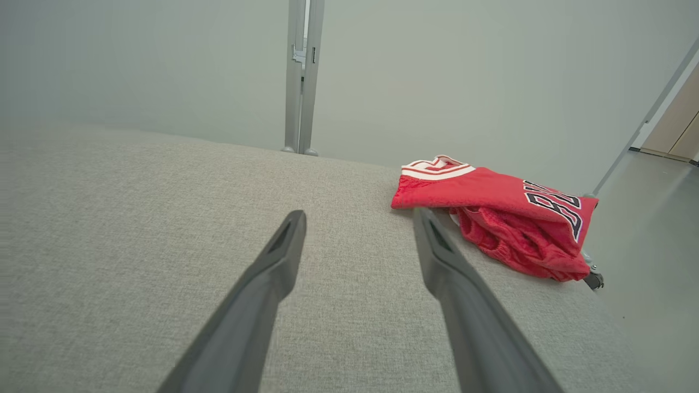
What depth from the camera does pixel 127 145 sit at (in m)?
0.380

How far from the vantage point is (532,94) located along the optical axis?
2.317ft

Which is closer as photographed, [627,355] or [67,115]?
[627,355]

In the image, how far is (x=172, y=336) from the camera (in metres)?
0.178

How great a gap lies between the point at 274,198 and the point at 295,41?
0.487m

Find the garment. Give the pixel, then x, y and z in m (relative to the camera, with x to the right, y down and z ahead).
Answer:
(503, 210), at (0.163, 0.014, 0.284)

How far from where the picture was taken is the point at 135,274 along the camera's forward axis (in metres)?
0.209

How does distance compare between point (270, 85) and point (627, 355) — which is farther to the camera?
point (270, 85)

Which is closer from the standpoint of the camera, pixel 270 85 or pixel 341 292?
pixel 341 292

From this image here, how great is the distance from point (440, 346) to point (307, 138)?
65.3 cm

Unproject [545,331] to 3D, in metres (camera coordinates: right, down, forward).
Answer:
(0.175, 0.119, 0.234)

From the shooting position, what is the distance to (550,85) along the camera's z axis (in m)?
0.694

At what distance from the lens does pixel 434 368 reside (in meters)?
0.192

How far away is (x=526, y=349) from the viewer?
2.22 inches

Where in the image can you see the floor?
[650,228]

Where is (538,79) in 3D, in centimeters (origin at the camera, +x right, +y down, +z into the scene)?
(49.5, -30.8, 68.7)

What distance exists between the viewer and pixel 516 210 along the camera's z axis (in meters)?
0.277

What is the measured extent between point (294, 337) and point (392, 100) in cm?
65.0

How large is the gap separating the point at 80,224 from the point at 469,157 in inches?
32.90
